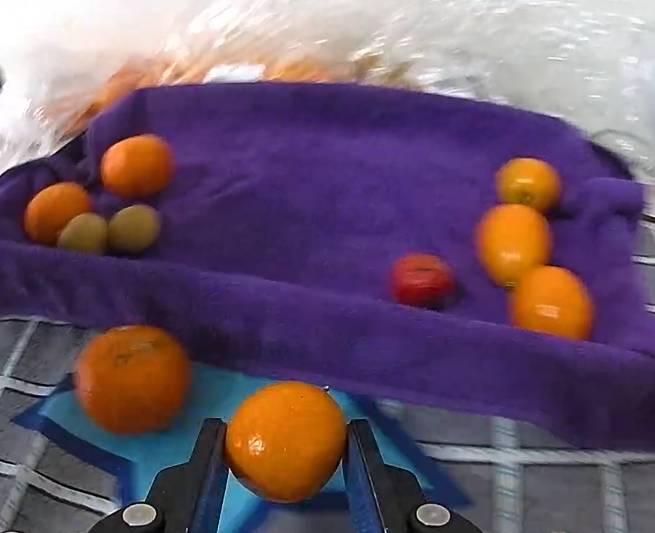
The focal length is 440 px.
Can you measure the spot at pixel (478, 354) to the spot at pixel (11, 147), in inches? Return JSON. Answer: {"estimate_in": 14.7}
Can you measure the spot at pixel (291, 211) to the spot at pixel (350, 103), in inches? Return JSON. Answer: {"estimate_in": 4.4}
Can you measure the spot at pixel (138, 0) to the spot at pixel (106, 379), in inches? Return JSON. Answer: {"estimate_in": 17.5}
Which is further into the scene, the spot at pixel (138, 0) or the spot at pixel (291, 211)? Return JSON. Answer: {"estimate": "spot at pixel (138, 0)"}
